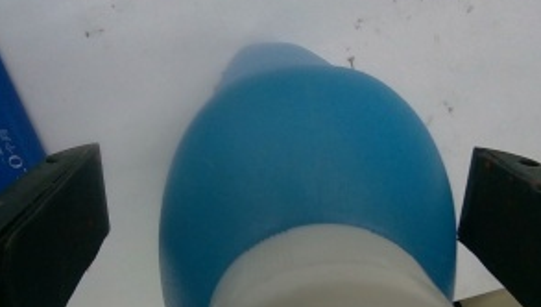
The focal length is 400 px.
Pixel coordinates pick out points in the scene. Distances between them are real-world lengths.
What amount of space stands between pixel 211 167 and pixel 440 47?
0.197m

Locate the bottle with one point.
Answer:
[303, 163]

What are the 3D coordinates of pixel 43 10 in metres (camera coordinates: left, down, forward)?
(0.121, -0.076, 0.201)

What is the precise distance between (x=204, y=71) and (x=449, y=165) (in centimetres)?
15.0

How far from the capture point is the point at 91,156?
9.0cm

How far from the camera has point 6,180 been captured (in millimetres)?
184

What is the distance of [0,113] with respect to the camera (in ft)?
0.636

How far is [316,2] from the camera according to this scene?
0.689ft

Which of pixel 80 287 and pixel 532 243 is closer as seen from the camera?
pixel 532 243

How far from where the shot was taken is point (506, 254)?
0.088m

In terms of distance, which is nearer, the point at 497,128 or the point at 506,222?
the point at 506,222

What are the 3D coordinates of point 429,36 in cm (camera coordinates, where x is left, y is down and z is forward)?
(-8.5, -6.3, 21.8)

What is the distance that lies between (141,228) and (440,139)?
182 millimetres

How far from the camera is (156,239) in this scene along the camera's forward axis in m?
0.241

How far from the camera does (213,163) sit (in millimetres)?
62

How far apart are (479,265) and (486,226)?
0.627ft

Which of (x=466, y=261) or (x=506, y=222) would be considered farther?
(x=466, y=261)

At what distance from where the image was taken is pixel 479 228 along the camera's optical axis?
0.096m
